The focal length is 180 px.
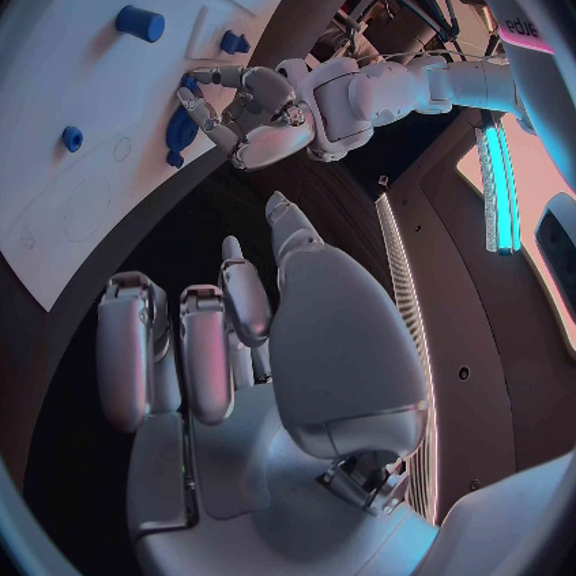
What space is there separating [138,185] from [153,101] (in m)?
0.10

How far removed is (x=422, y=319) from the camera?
1575mm

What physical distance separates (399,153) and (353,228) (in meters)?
1.80

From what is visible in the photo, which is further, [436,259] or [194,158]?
[436,259]

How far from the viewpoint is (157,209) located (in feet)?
0.90

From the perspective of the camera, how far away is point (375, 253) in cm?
189.2

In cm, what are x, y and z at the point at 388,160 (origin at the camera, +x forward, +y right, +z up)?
(236.3, 161.0, 159.3)

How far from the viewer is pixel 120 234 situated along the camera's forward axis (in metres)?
0.20

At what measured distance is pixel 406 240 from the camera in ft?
6.74

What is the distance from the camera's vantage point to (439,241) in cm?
165.1

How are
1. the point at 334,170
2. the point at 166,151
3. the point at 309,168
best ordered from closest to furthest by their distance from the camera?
the point at 166,151
the point at 309,168
the point at 334,170

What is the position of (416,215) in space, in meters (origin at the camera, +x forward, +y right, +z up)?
(2.026, 1.715, 0.745)

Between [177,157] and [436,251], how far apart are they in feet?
7.66

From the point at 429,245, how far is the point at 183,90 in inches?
94.37

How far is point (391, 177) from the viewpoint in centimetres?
253.4

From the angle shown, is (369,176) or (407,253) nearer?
(407,253)

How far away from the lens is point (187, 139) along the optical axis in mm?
199

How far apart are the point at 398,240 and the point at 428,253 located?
0.50m

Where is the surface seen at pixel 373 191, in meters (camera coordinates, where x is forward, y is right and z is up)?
(2.693, 1.439, 1.270)

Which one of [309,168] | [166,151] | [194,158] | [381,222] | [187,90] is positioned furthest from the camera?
[381,222]

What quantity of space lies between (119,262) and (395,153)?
332.0cm

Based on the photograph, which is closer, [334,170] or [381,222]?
[334,170]

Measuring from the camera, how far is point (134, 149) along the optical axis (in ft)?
0.45
